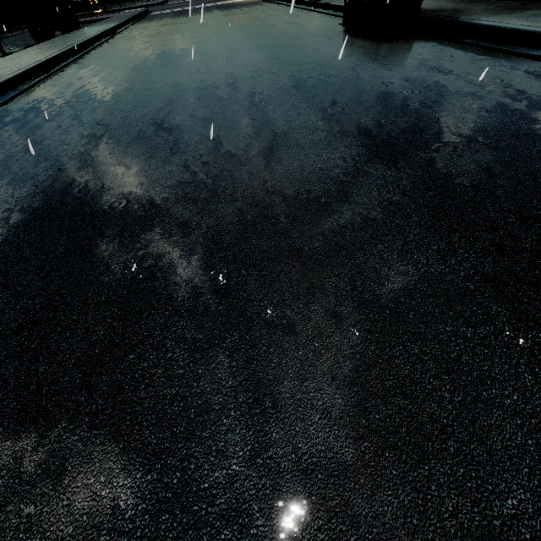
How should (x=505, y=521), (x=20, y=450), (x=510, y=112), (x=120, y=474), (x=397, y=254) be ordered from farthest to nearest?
1. (x=510, y=112)
2. (x=397, y=254)
3. (x=20, y=450)
4. (x=120, y=474)
5. (x=505, y=521)

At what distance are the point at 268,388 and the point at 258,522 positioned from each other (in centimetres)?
52

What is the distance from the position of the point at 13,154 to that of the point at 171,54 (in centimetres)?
730

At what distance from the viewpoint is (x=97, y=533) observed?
43.6 inches

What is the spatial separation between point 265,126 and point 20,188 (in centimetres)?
324

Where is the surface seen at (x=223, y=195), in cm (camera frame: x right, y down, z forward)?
(-48, -76, 276)

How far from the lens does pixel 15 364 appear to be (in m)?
1.68

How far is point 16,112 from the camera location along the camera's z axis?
19.4 ft

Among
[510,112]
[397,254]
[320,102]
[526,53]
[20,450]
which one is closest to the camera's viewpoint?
[20,450]

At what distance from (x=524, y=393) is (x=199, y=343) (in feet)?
5.54

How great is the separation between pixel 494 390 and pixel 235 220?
2.09 metres

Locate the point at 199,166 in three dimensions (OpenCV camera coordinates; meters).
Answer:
(-0.86, -1.26, 3.26)

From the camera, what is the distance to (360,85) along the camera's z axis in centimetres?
473

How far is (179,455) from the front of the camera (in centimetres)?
126

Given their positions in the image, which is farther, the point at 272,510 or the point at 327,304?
the point at 327,304

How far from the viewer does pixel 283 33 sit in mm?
9688

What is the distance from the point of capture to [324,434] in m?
1.26

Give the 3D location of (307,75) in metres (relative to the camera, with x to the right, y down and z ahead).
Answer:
(0.75, -3.99, 5.54)

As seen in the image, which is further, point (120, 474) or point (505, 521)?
point (120, 474)

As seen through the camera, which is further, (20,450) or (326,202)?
(326,202)

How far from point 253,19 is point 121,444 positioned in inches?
741

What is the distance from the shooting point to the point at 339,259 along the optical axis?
6.56ft

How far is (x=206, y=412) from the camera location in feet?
4.53
